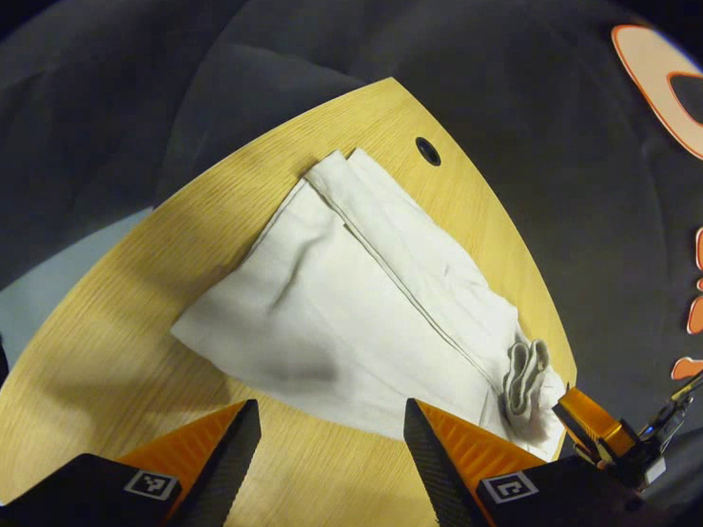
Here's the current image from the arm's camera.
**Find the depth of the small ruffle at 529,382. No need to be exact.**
38 centimeters

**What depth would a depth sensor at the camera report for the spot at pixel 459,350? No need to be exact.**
36 centimeters

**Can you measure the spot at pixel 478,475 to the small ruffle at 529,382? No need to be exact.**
40 centimeters

